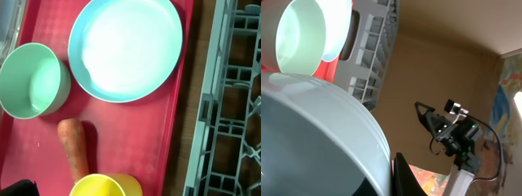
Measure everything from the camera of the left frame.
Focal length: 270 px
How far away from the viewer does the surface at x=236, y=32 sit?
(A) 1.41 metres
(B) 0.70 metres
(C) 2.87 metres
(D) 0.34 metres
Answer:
(D)
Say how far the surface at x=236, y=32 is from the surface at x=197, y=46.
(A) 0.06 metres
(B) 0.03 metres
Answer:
(A)
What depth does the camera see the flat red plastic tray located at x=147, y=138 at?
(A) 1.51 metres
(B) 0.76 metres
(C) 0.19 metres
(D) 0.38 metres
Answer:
(D)
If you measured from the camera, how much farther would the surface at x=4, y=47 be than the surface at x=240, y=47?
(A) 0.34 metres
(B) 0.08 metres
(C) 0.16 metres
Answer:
(C)
